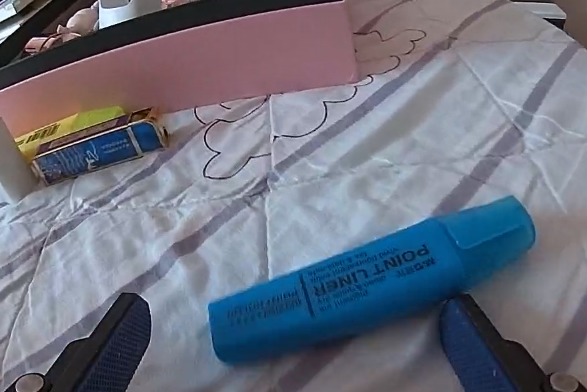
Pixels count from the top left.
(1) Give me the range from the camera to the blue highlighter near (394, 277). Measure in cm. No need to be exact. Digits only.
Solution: 11
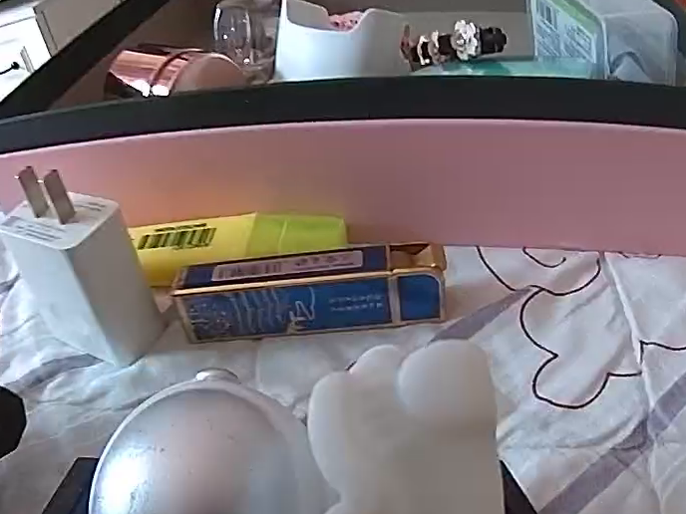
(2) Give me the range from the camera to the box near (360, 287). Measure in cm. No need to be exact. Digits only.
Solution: 17
